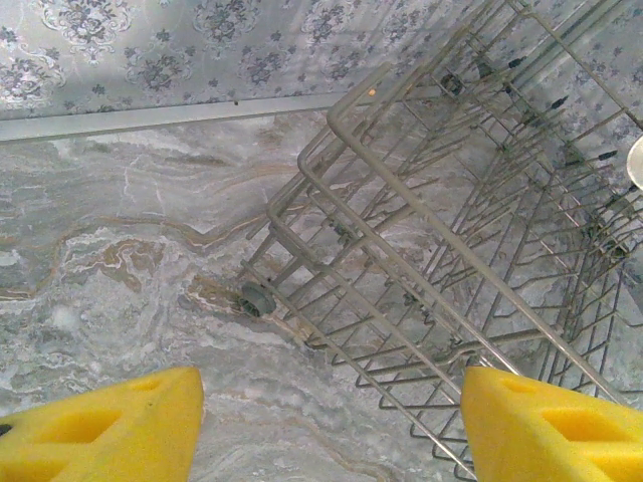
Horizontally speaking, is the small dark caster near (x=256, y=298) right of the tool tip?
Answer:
nope
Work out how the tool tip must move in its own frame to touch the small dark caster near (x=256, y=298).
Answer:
left 65 millimeters / down 124 millimeters / forward 223 millimeters
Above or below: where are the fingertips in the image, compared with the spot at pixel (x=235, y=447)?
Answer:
above
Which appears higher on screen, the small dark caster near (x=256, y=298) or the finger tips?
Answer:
the small dark caster near (x=256, y=298)
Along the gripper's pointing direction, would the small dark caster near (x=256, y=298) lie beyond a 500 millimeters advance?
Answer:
nope
